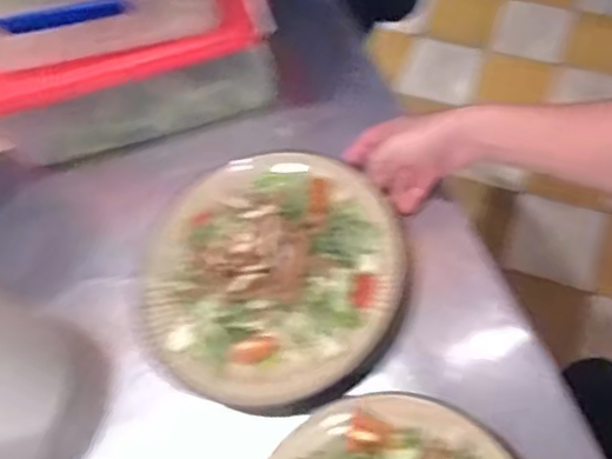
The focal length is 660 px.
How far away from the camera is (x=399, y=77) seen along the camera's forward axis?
1575 mm

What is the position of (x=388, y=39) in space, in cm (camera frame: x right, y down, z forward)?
(20.1, -46.1, 154.6)

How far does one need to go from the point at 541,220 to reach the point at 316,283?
1.024m

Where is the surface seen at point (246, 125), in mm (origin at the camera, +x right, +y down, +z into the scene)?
(-62, -115, 731)

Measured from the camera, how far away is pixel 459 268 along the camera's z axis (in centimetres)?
61.9

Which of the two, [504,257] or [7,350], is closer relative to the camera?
[7,350]

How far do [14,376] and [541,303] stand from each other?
98.7 centimetres

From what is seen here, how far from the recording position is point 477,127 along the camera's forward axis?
54.4 cm

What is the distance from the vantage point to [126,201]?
2.417 ft

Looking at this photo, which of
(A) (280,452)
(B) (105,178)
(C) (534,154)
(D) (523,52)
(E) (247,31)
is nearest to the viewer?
(C) (534,154)

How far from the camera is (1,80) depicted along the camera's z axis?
0.651 metres

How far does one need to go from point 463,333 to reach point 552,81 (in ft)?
3.688

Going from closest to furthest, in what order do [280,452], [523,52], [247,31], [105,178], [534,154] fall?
[534,154]
[280,452]
[247,31]
[105,178]
[523,52]

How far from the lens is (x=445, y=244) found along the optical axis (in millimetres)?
630

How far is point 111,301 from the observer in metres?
0.680

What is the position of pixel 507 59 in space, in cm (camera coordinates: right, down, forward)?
(49.3, -41.5, 152.1)

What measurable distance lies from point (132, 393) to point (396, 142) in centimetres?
32.4

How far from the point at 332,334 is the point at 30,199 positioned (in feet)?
1.388

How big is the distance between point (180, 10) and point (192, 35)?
0.095ft

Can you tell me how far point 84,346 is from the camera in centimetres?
65.3

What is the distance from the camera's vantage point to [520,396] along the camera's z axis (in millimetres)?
577

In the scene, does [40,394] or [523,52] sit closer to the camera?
[40,394]

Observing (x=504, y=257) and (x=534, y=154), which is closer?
(x=534, y=154)
